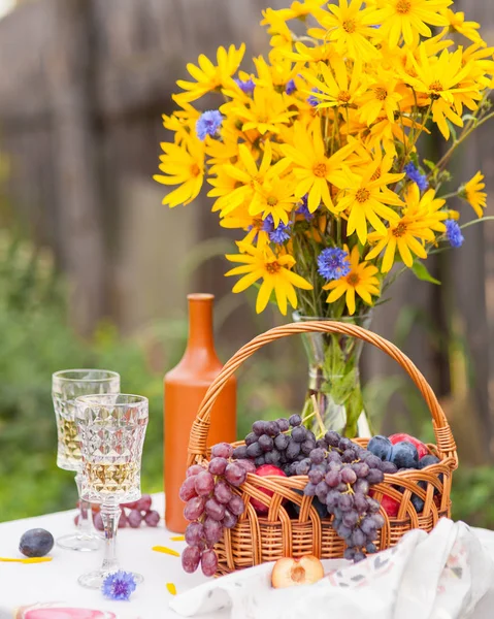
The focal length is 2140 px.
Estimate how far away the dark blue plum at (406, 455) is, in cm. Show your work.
Endpoints: (404, 441), (404, 469)
Actual span ~ 2.9 cm
Span in the image = 469 - 441 = 28 px
Depth = focal length * actual span / span in the image = 2140 * 2.9 / 28 = 221.6 cm
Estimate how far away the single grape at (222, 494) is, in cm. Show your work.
Endpoints: (222, 480), (222, 504)
Actual span ~ 2.4 cm
Span in the image = 504 - 480 = 24 px
Depth = focal length * actual span / span in the image = 2140 * 2.4 / 24 = 214.0 cm
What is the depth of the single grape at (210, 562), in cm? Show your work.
Endpoints: (209, 548), (209, 577)
Actual span ~ 2.8 cm
Span in the image = 577 - 548 = 29 px
Depth = focal length * actual span / span in the image = 2140 * 2.8 / 29 = 206.6 cm
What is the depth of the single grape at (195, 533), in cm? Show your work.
Endpoints: (195, 521), (195, 544)
Actual span ~ 2.3 cm
Span in the image = 544 - 521 = 23 px
Depth = focal length * actual span / span in the image = 2140 * 2.3 / 23 = 214.0 cm
